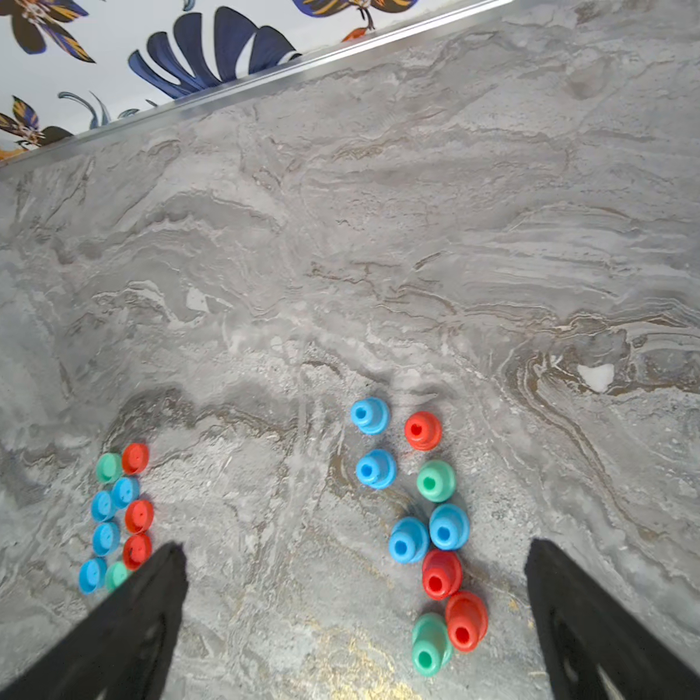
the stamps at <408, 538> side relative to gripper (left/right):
right
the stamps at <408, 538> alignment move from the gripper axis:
right: 1.1 in; down: 4.9 in
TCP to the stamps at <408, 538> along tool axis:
4.2 in
